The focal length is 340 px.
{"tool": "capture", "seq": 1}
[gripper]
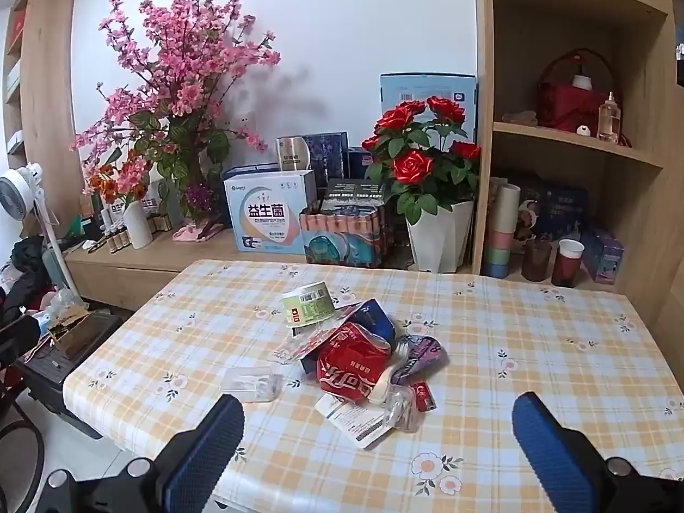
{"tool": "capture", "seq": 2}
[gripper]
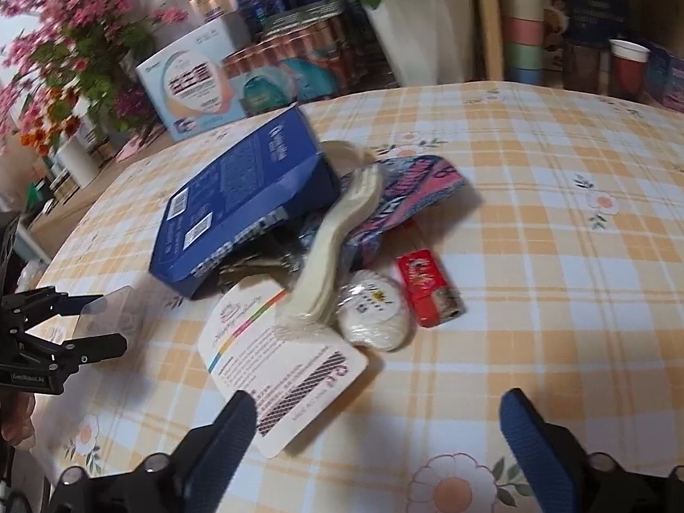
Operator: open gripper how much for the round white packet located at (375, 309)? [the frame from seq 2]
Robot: Approx. 4.1 cm.
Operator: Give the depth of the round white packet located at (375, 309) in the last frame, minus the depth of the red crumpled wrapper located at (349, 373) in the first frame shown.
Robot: -27.0 cm.
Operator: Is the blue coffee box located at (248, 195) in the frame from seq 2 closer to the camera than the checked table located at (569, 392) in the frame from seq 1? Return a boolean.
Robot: True
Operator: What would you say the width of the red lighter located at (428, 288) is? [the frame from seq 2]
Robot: Approx. 2.4 cm.
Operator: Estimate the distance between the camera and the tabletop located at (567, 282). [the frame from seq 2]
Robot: Approx. 17.4 cm.
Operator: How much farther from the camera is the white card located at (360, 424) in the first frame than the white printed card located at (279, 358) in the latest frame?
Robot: 25.1 cm.
